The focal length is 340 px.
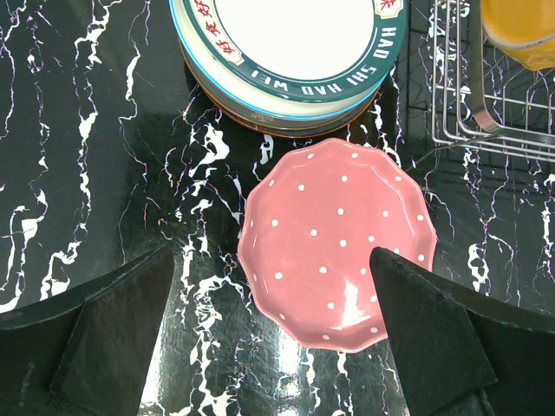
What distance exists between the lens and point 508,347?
63 millimetres

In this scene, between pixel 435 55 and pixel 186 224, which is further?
pixel 435 55

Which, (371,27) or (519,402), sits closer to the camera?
(519,402)

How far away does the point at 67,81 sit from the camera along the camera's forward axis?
32.9cm

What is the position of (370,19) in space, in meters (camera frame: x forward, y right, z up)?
(0.311, 0.085, 0.178)

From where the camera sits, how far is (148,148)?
33.4cm

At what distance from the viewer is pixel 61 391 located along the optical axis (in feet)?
0.23

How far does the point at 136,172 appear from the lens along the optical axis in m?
0.33

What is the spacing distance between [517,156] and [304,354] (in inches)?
13.52

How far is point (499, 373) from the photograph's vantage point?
2.58 inches

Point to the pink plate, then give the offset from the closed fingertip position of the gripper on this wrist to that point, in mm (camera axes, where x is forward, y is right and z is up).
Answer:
[337, 234], offset (178, 59, -3)

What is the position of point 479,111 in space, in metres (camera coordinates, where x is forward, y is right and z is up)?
(0.286, 0.171, 0.085)

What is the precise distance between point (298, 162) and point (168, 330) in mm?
200

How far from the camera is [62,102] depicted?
1.070 ft

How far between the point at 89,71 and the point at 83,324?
337 millimetres

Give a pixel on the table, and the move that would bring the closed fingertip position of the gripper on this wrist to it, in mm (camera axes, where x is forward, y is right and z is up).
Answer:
(86, 131), offset (177, -185, 97)

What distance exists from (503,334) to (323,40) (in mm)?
293

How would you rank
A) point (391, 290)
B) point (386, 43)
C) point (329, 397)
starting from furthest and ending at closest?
point (329, 397)
point (386, 43)
point (391, 290)

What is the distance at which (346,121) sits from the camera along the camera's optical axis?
0.33m
